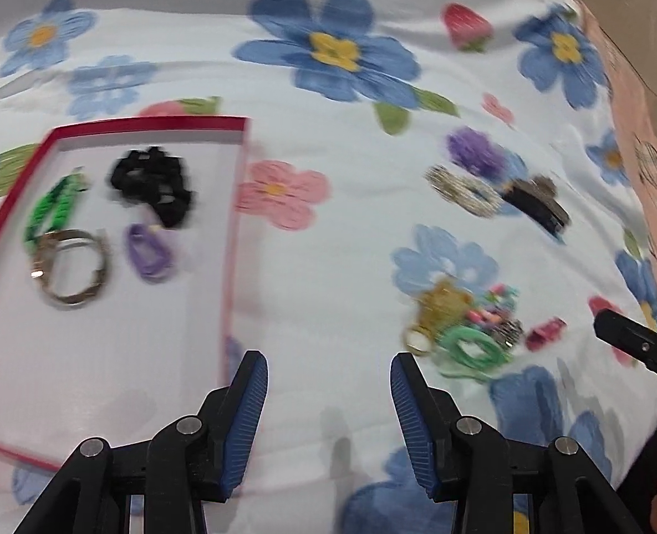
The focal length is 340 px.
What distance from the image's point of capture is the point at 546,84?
522 millimetres

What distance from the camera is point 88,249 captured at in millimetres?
209

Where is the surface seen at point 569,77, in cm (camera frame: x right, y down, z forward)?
(50.9, -40.5, 50.6)

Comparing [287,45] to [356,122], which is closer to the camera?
[356,122]

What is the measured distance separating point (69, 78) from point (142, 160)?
0.21 m

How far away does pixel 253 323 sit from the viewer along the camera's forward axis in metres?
0.21

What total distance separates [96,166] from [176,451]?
0.29 meters

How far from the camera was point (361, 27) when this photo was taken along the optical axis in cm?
45.5

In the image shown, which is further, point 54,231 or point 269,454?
point 54,231

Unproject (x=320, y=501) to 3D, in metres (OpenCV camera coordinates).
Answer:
(-0.004, 0.109, 0.133)

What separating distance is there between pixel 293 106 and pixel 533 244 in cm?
30.3

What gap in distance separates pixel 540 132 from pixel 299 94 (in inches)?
19.45

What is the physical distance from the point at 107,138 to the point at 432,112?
0.40 meters

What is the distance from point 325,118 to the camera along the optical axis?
34.2 centimetres

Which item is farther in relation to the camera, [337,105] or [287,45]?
[287,45]

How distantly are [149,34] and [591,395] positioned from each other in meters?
0.64

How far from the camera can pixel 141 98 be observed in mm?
303

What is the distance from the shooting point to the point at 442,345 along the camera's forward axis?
22.0 cm

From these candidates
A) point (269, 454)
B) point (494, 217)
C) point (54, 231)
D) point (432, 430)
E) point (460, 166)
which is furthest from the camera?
point (460, 166)

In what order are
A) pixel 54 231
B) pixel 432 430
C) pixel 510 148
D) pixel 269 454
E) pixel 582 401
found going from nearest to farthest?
pixel 432 430, pixel 269 454, pixel 54 231, pixel 582 401, pixel 510 148

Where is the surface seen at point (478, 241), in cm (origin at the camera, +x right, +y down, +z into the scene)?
(14.4, -2.5, 30.6)

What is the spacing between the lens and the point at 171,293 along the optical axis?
8.14 inches

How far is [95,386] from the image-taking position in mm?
161
